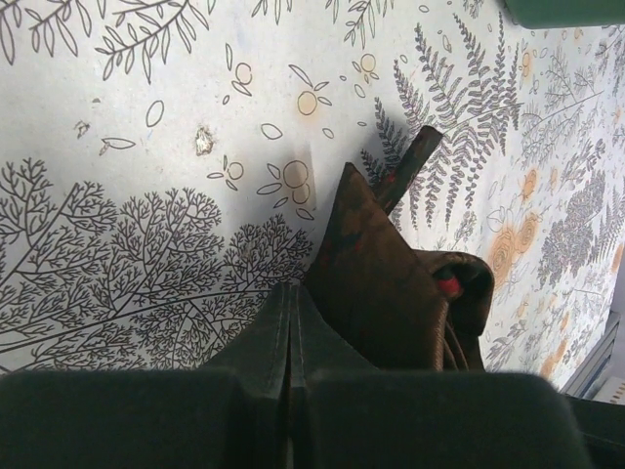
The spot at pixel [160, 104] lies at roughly 4.3 inches from the camera.
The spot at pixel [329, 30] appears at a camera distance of 5.6 inches.
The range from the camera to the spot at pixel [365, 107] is 6.4 inches.
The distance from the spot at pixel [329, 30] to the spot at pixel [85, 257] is 4.1 inches.
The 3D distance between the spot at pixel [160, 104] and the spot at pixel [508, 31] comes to 7.8 inches.
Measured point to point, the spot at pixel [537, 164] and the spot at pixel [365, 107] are 7.4 inches apart.
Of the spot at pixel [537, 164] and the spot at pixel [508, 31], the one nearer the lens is the spot at pixel [508, 31].
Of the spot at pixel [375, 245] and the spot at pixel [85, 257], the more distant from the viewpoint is the spot at pixel [375, 245].
